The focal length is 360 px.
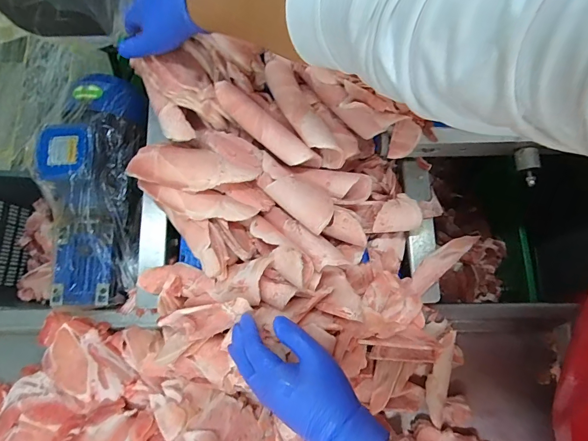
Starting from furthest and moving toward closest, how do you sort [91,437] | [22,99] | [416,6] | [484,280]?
1. [22,99]
2. [484,280]
3. [91,437]
4. [416,6]

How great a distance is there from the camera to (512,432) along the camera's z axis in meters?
0.56

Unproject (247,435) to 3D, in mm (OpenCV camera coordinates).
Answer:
(-65, 302, 512)

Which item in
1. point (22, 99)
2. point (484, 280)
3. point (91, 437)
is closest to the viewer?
point (91, 437)

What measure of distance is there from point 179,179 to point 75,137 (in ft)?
0.51

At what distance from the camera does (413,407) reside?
0.56m

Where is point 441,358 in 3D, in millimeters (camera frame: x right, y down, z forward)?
(221, 206, 544)

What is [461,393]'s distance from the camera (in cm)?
56.5

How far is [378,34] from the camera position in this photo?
0.917 ft

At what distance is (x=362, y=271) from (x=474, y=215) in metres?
0.68

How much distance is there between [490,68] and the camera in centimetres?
21.7

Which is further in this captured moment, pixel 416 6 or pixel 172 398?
pixel 172 398

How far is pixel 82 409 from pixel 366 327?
412 mm

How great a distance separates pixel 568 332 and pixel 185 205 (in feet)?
2.01

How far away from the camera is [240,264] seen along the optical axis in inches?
19.84

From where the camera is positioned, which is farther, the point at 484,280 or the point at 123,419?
the point at 484,280

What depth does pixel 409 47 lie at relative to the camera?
0.859 ft

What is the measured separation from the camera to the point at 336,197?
522 mm

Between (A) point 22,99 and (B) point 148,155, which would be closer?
(B) point 148,155

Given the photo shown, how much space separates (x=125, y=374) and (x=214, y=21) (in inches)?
19.54

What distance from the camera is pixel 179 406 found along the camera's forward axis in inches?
20.62

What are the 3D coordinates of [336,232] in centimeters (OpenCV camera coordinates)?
(5.9, 1.7, 51.1)

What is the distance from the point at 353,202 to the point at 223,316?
0.785ft
